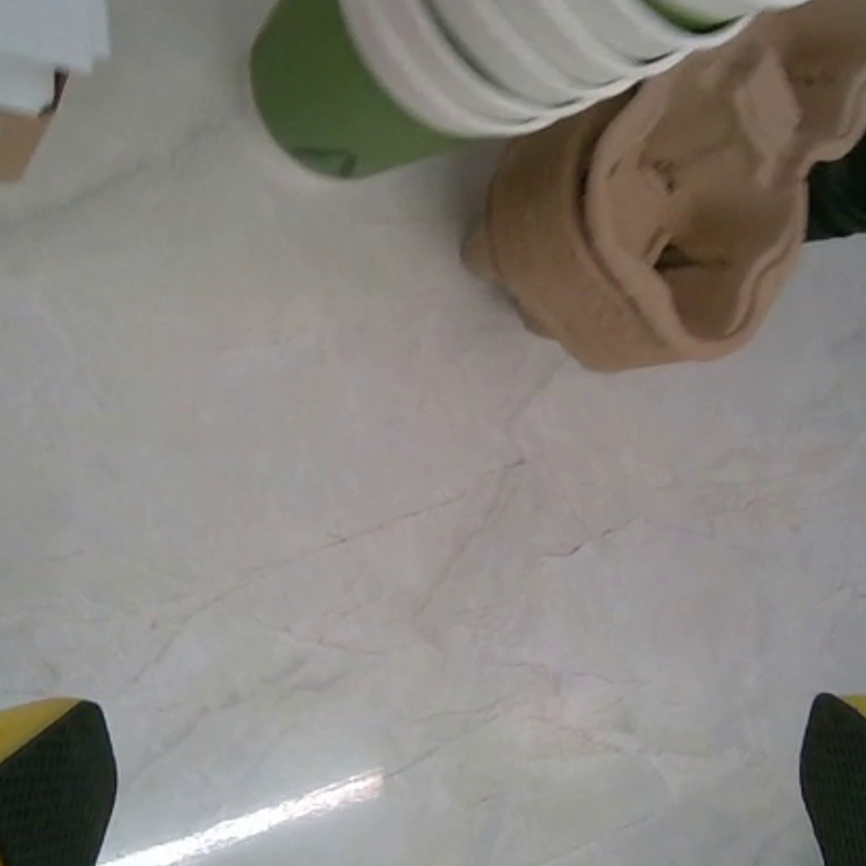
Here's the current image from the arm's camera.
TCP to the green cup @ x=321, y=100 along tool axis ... 0.208 m
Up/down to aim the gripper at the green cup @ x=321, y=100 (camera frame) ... up
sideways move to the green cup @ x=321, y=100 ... left: 0.041 m
